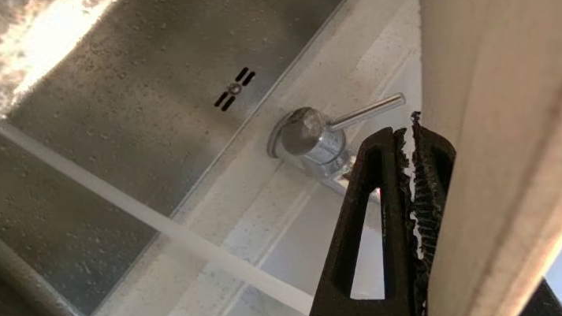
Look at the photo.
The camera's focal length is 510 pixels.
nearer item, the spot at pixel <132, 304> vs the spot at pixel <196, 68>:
The spot at pixel <132, 304>.
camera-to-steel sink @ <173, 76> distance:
0.606 m.
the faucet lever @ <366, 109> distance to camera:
0.613 m.
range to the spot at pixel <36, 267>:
0.548 m.
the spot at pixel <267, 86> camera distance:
0.585 m.
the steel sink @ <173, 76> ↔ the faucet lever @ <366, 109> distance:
0.225 m.
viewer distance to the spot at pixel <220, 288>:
0.583 m.
